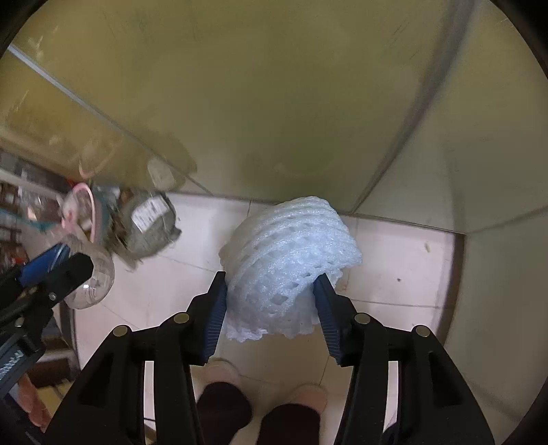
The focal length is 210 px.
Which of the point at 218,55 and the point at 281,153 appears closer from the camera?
the point at 218,55

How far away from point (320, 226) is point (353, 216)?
443 millimetres

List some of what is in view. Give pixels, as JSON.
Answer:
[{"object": "white foam net sleeve", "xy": [291, 260]}, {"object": "jar", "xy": [94, 281]}]

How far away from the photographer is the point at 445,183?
206mm

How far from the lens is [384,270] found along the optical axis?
0.485m

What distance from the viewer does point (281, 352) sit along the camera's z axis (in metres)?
0.505

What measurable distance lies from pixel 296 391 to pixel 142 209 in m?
0.721

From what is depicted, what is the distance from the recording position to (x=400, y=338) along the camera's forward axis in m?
0.061

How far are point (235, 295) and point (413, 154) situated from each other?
0.721 feet

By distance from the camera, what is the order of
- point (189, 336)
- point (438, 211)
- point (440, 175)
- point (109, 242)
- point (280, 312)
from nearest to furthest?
point (189, 336) → point (280, 312) → point (440, 175) → point (438, 211) → point (109, 242)

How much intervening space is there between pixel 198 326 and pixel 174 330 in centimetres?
1.1

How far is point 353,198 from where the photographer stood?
1.227 ft

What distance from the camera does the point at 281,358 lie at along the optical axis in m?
0.501

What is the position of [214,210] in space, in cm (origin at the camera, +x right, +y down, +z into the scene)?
(-15.8, -4.5, 60.6)

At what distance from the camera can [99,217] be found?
56.5 centimetres

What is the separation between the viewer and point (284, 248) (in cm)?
10.1

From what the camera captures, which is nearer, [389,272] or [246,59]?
[246,59]

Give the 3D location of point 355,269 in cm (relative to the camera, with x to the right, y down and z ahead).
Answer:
(22.5, 11.3, 50.1)
